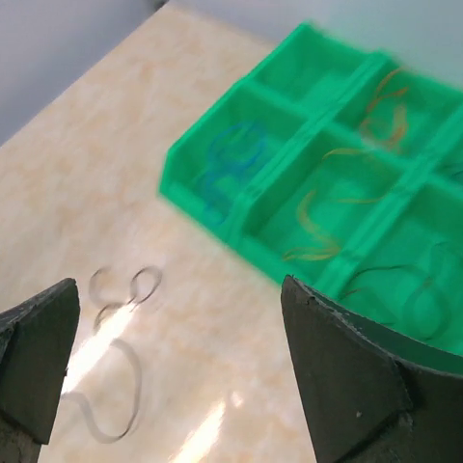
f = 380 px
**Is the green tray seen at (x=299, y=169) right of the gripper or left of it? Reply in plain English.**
I'd say right.

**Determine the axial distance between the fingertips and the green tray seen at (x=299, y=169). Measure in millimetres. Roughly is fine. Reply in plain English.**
I'd say 267 mm.

